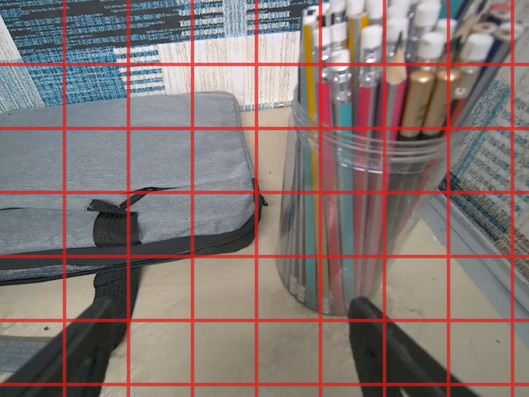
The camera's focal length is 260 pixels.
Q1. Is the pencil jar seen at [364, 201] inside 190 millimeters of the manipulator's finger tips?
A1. Yes

